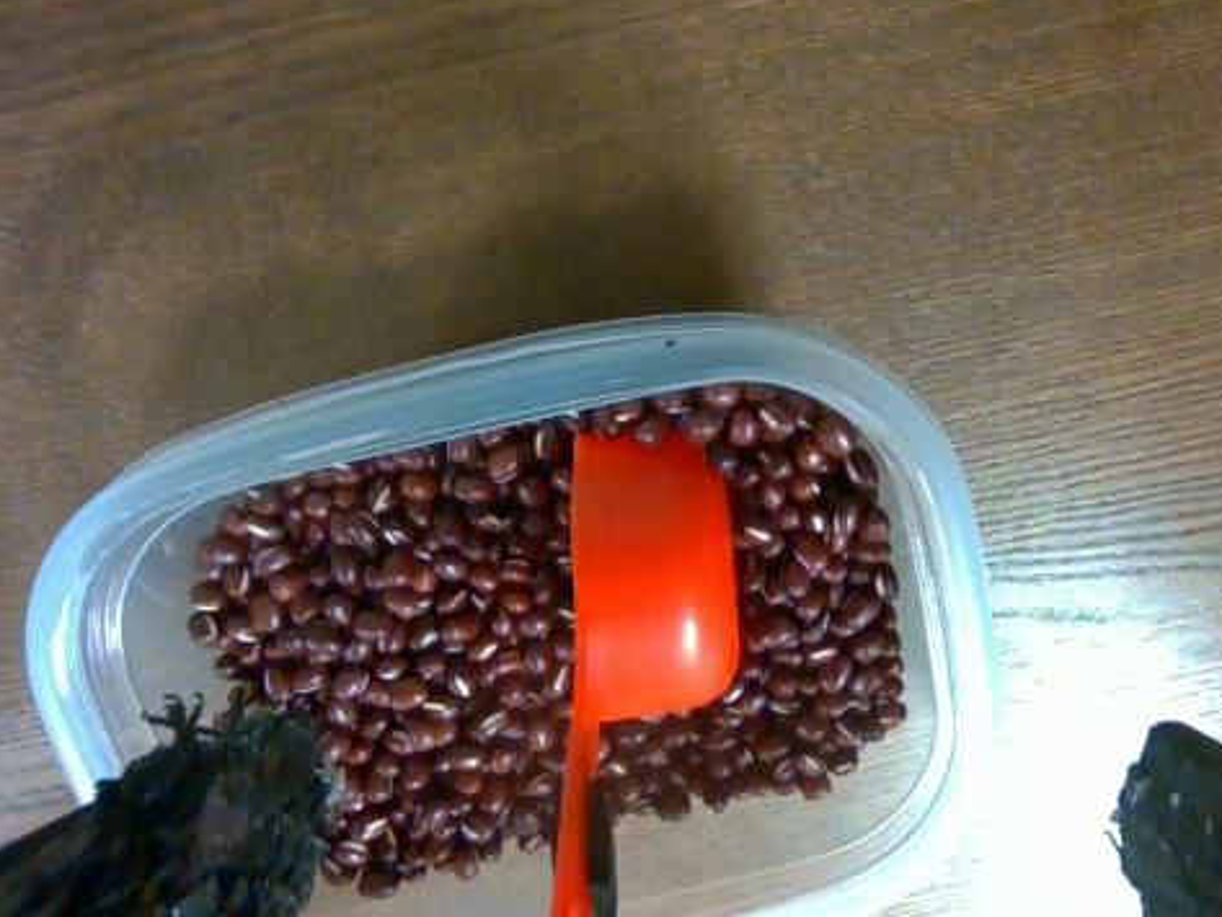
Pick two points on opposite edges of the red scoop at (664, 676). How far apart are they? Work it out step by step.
Physical size ≈ 3.1 cm
Opposite edges: (573, 672), (733, 680)
Apparent size = √((733 − 573)² + (680 − 672)²) = 160 px
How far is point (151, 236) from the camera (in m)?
0.192
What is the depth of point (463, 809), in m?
0.173
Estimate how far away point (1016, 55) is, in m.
0.191
